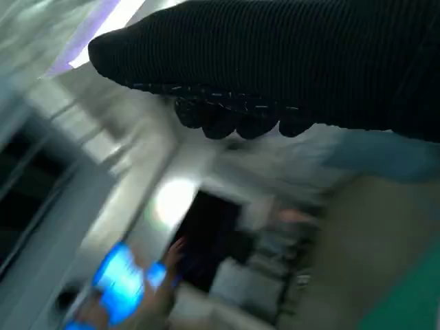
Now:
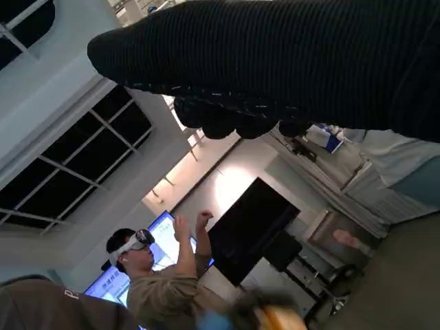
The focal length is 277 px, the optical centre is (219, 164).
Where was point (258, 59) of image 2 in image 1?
on the gripper
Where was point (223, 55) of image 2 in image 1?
on the gripper
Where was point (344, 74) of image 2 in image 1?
on the gripper
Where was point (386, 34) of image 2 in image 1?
on the gripper
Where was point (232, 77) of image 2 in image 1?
on the gripper
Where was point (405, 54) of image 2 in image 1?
on the gripper
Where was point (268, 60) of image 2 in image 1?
on the gripper
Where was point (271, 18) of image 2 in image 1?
on the gripper
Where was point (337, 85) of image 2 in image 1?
on the gripper
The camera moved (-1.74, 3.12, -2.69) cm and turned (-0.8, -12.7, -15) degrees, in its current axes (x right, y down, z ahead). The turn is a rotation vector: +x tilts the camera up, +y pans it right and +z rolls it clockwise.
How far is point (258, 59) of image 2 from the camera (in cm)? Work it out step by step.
Same point in image 1: it moves with the camera, so can't triangulate
Depth by eye ≈ 6.3 cm
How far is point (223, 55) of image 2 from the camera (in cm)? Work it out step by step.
Same point in image 1: it moves with the camera, so can't triangulate
Depth by eye ≈ 6.6 cm
